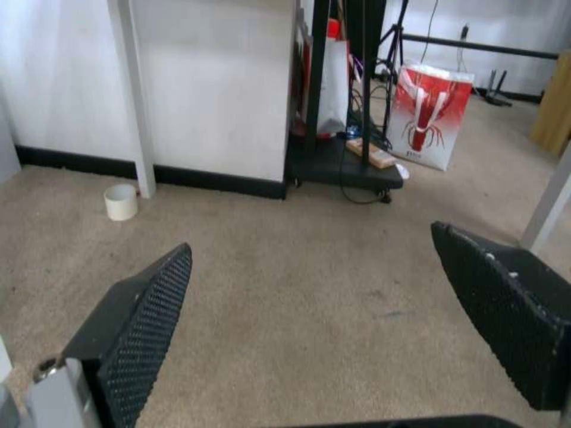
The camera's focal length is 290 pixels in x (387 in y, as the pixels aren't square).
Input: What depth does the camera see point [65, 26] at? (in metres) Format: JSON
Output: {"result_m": 0.814}
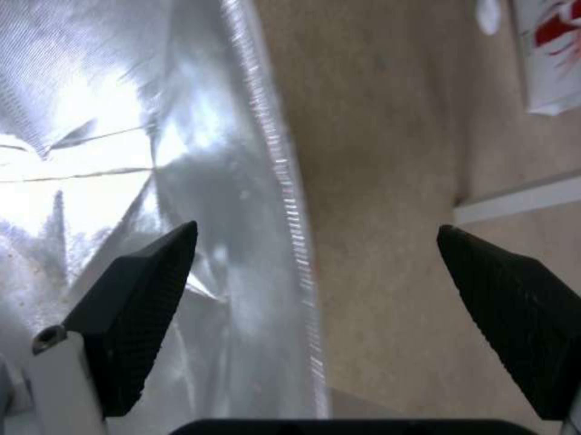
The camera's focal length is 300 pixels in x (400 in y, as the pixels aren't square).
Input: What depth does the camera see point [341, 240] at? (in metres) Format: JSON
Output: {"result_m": 0.482}
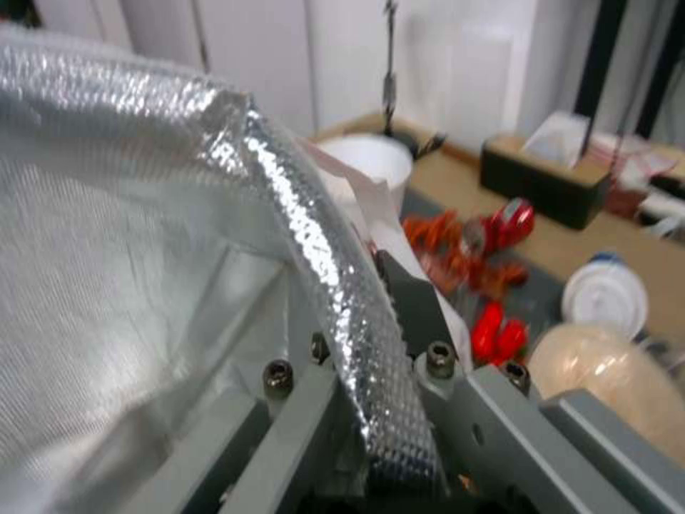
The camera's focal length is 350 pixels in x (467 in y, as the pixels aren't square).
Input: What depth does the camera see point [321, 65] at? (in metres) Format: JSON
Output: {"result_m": 1.332}
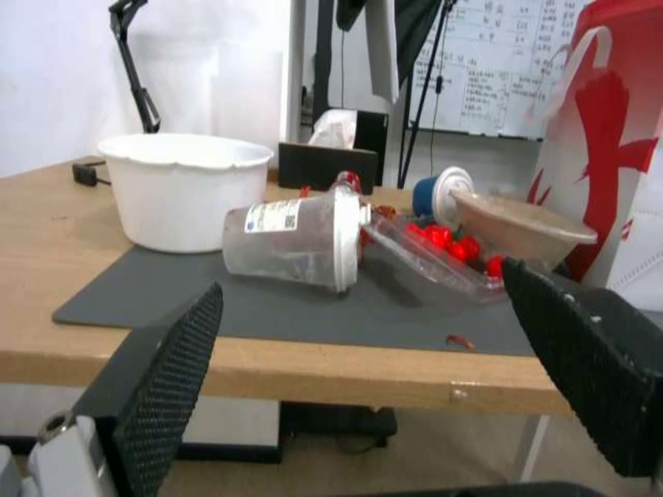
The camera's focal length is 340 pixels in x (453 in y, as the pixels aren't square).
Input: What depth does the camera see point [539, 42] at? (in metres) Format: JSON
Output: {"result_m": 2.511}
